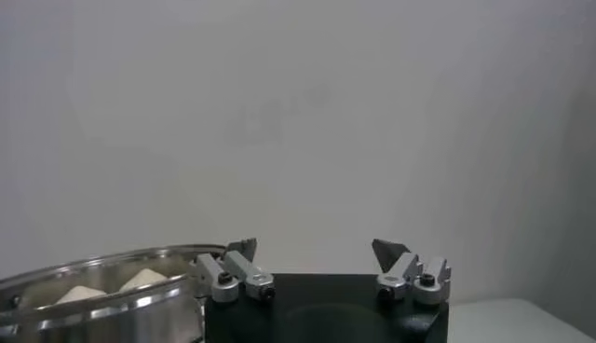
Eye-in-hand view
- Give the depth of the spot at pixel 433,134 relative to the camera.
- Roughly 22.1 in
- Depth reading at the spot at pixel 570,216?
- Roughly 23.6 in
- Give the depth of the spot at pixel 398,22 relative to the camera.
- Roughly 21.0 in
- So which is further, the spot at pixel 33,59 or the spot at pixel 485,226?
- The spot at pixel 485,226
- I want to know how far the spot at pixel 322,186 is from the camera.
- Roughly 21.9 in
